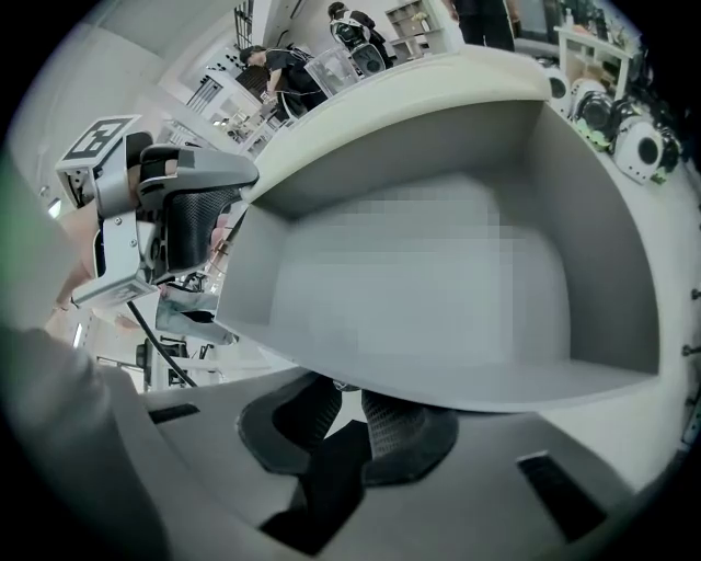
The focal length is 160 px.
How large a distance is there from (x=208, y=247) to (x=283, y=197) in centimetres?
8.5

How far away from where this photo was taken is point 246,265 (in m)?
0.151

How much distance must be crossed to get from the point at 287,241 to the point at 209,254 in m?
0.081

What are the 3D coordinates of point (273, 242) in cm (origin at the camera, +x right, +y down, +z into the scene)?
(-8.6, -3.9, 16.4)

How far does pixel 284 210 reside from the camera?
0.502 feet

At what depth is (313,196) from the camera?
133mm

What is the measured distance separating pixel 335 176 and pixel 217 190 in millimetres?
103

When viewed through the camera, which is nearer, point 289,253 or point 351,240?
point 351,240

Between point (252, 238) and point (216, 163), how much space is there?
77 mm

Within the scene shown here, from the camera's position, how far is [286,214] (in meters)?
0.159

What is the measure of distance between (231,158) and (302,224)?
0.091 m

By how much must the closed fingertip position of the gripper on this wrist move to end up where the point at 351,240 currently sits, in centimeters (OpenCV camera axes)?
(0.5, -8.4, 2.3)

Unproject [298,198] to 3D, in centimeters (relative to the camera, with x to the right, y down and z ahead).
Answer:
(-4.9, -7.2, 13.6)

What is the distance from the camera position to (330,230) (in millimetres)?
143

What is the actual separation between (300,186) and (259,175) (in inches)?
1.94

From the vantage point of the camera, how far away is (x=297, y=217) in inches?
6.50

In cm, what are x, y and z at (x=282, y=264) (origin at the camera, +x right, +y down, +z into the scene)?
(-7.7, -1.6, 17.0)

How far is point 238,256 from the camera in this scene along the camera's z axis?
0.478 ft

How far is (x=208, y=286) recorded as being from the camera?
265.4 cm

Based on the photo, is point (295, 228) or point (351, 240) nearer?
point (351, 240)

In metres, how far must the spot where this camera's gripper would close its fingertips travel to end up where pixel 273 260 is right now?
0.124

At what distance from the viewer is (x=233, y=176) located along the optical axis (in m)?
0.108
